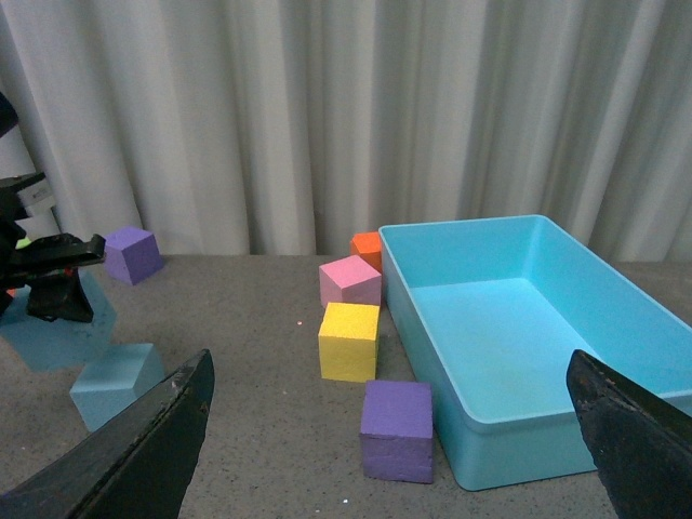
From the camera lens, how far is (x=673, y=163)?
60.4 centimetres

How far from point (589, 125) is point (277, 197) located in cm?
47.1

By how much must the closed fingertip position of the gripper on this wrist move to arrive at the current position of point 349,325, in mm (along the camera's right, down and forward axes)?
(-5, 39, 336)

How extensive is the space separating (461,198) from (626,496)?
23.98 inches

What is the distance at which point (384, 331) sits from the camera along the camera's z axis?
53.0 cm

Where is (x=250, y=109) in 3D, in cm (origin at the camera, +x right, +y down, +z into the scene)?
(-13.7, -22.1, 61.1)

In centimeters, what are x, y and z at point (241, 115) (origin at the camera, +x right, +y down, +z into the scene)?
(-15.1, -21.6, 61.9)

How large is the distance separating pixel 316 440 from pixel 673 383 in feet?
1.086

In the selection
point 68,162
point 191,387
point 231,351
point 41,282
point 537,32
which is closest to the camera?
point 191,387

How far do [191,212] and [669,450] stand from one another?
2.202ft

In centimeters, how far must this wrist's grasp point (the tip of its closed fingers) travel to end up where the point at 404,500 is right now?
29.9

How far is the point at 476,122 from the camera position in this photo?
60.9 centimetres

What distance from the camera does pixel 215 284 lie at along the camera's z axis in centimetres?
62.5

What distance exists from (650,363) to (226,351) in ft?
1.455

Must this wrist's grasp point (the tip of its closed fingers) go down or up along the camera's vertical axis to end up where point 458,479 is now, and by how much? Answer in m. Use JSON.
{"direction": "down", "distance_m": 0.152}

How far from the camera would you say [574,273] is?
1.712 ft

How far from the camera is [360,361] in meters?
0.437

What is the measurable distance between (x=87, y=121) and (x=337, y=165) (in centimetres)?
35.6

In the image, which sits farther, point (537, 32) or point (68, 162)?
point (68, 162)

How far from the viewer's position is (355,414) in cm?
41.8

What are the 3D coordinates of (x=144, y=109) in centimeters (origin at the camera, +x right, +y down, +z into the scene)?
(-28.5, -21.9, 60.3)

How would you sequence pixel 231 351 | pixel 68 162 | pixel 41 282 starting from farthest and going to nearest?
pixel 68 162
pixel 231 351
pixel 41 282

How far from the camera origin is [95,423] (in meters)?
0.394

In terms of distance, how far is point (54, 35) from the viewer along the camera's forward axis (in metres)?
0.527

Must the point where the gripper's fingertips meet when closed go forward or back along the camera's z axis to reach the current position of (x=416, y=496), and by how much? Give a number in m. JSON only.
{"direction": "forward", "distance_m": 0.246}

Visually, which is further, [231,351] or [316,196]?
[316,196]
